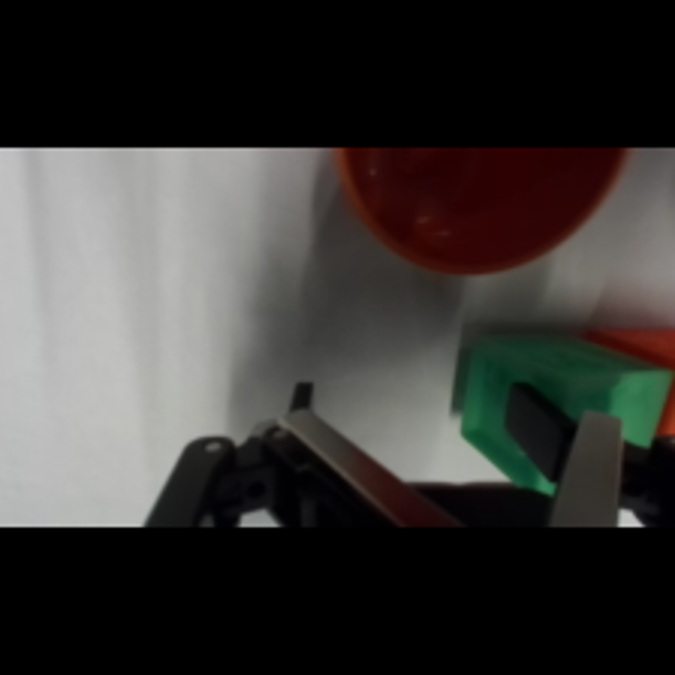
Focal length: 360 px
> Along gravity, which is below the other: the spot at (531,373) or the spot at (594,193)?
The spot at (531,373)
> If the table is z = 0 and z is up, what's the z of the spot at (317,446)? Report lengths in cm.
10.0 centimetres
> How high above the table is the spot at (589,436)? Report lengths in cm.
9.6 centimetres
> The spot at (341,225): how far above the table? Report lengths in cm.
0.0 centimetres
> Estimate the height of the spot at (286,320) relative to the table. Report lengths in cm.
0.0 centimetres
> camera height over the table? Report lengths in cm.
18.3 centimetres
